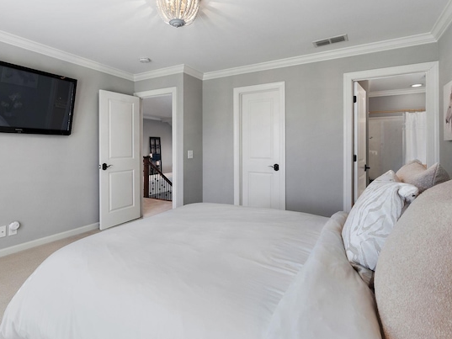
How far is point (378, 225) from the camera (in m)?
1.017
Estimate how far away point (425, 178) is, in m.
1.152
